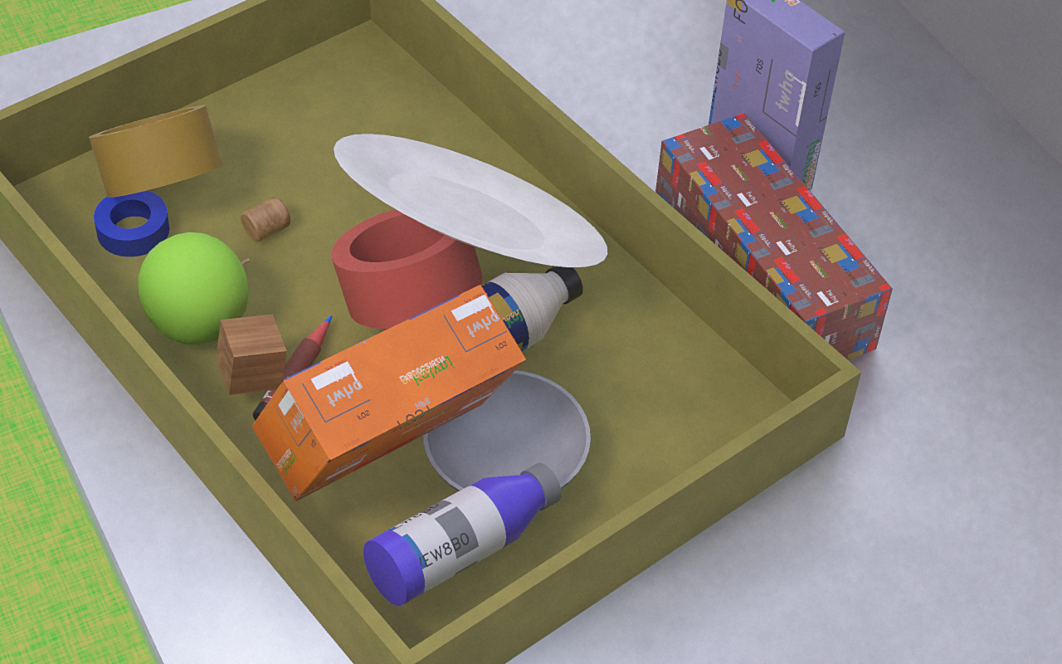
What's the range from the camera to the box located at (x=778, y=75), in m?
1.48 meters
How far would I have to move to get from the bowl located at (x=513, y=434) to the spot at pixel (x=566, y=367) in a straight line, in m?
0.08 meters
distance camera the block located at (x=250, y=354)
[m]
1.36 meters
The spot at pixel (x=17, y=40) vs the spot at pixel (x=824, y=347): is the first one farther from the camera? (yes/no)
Yes
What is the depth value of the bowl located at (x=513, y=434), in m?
1.39 meters
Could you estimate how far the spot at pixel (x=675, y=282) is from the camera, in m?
1.48 meters
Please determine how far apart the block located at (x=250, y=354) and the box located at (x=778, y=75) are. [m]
0.46 meters
